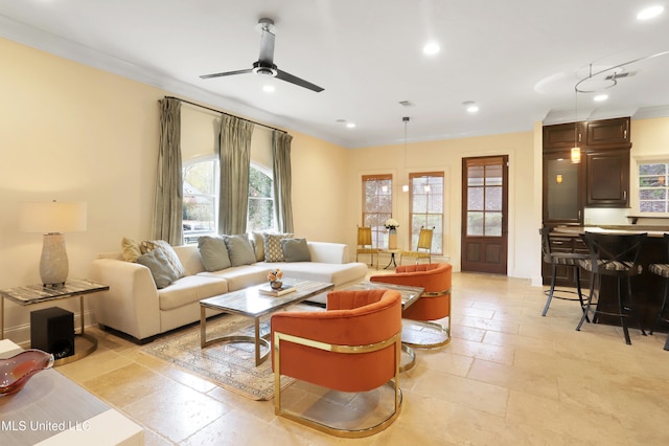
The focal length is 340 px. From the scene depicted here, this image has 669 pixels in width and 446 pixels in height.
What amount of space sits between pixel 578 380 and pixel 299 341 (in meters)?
2.20

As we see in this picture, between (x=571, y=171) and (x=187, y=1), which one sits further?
(x=571, y=171)

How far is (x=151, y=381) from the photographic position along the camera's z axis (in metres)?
2.56

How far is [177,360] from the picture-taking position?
2900mm

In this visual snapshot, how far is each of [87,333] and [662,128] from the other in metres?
8.36

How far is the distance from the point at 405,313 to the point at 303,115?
4072 mm

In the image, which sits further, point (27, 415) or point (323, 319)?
point (323, 319)

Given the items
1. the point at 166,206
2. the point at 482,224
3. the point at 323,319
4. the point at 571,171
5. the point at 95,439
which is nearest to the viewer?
the point at 95,439

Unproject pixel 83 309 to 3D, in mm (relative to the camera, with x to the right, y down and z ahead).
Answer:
(-2463, 845, 3346)

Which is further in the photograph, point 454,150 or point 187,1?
point 454,150

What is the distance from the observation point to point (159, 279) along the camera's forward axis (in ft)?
11.7

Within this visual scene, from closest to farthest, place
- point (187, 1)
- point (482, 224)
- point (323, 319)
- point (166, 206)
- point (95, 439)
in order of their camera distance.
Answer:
point (95, 439) < point (323, 319) < point (187, 1) < point (166, 206) < point (482, 224)

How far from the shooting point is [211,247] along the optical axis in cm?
450

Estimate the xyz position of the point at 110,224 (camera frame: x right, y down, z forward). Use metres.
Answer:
(-2.56, 0.02, 3.89)

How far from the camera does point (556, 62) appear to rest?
12.3 ft

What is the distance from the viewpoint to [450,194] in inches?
281

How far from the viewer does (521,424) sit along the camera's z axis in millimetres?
2064

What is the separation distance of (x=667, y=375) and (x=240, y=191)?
5126mm

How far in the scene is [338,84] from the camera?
4.49m

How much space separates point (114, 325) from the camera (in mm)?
3418

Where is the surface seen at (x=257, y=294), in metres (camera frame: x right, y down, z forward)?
(-0.75, 0.70, 3.34)

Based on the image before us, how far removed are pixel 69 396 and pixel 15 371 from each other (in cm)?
34

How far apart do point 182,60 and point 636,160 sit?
683 cm
